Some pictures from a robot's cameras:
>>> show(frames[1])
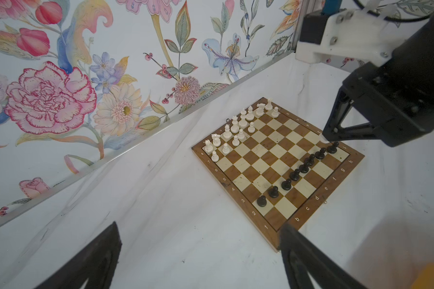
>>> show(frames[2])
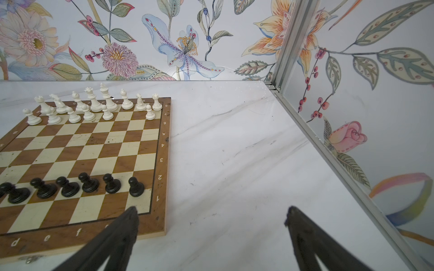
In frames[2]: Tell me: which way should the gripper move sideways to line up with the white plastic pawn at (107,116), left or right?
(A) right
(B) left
B
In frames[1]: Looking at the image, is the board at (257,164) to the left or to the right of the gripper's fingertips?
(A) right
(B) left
A
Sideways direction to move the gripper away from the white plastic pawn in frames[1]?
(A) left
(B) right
A
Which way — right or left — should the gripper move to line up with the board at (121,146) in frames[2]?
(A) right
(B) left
B
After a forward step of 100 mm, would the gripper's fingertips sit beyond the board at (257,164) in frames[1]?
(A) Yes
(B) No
B
